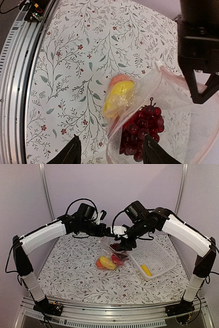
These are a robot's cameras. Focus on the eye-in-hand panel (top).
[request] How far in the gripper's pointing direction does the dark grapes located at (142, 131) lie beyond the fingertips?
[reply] Around 2.2 in to go.
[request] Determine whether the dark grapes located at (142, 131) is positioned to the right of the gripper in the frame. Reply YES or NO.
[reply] YES
